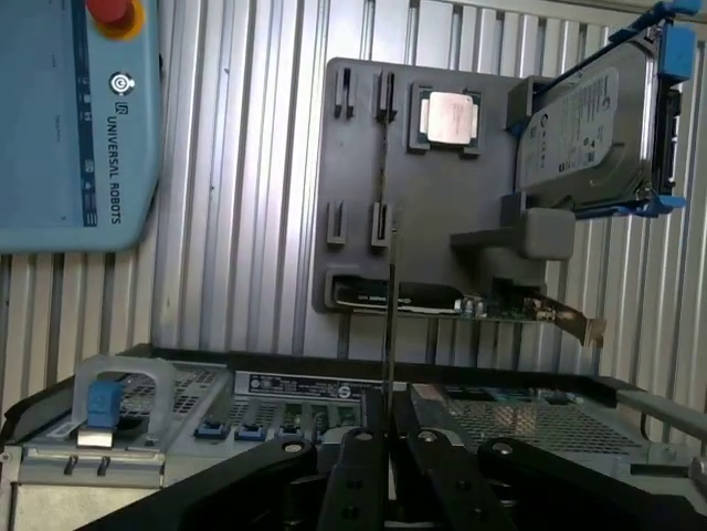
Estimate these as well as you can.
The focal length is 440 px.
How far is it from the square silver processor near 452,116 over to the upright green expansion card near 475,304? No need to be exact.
16 cm

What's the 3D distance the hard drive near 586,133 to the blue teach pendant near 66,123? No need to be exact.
37 cm

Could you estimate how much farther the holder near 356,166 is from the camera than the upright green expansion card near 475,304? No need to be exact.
5 cm

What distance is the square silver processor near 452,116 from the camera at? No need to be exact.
36 cm

